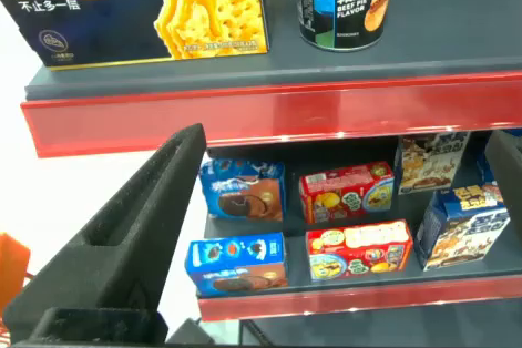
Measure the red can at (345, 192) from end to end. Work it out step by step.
Physical size ~ 15.4 cm
Opposite edges: (302, 200), (393, 184)
Size in pixels = sqrt((393 - 302)**2 + (200 - 184)**2) = 92 px
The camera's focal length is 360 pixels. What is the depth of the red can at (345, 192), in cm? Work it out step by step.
Depth = focal length * physical size / size in pixels = 360 * 15.4 / 92 = 60.3 cm
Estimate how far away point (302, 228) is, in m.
0.64
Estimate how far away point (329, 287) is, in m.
0.56
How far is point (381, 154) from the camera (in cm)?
66.4
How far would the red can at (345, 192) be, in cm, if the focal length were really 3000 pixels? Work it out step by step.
Depth = focal length * physical size / size in pixels = 3000 * 15.4 / 92 = 502.2 cm
